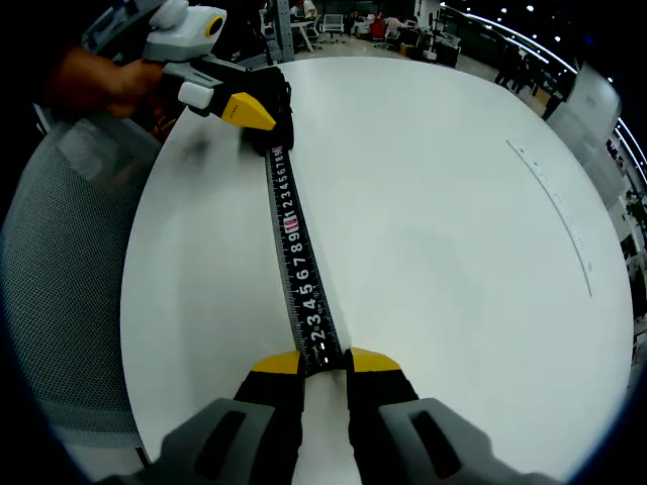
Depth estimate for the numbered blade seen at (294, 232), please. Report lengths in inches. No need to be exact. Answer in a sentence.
Seen from the camera, the numbered blade seen at (294, 232) lies at a depth of 6 in.
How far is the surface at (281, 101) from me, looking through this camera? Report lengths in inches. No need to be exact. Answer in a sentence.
The distance between the camera and the surface at (281, 101) comes out to 6 in.
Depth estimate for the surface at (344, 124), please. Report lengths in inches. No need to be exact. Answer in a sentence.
The distance from the camera to the surface at (344, 124) is 9 in.
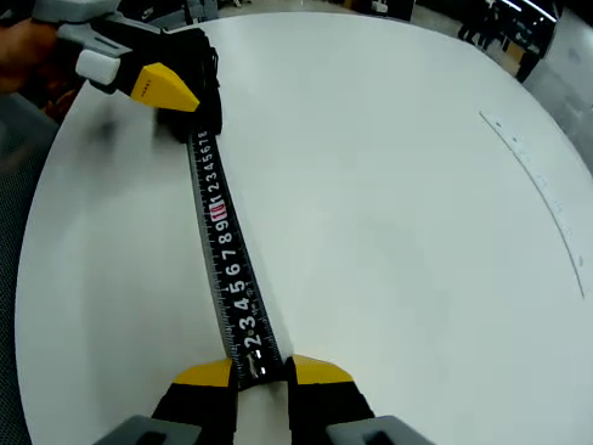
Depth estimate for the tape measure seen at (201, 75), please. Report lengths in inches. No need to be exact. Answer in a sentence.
Seen from the camera, the tape measure seen at (201, 75) lies at a depth of 6 in.
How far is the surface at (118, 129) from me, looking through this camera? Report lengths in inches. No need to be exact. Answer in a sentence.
The distance between the camera and the surface at (118, 129) comes out to 8 in.
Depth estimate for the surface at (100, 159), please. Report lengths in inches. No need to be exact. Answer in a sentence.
The distance from the camera to the surface at (100, 159) is 7 in.
